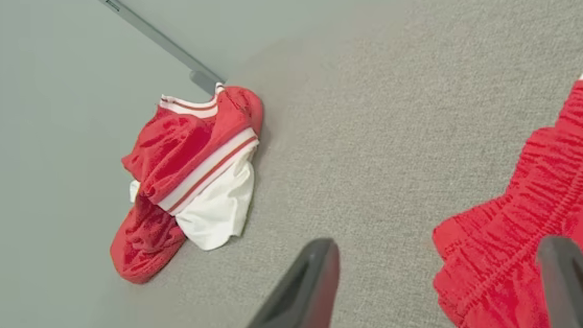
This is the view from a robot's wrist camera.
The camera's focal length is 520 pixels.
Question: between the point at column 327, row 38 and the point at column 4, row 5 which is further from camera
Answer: the point at column 4, row 5

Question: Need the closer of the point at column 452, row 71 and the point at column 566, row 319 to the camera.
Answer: the point at column 566, row 319

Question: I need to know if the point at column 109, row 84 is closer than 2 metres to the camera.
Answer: yes

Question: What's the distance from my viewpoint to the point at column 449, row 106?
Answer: 0.283 metres

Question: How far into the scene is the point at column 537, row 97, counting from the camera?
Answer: 0.232 metres

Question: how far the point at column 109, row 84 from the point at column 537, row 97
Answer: 1.246 metres

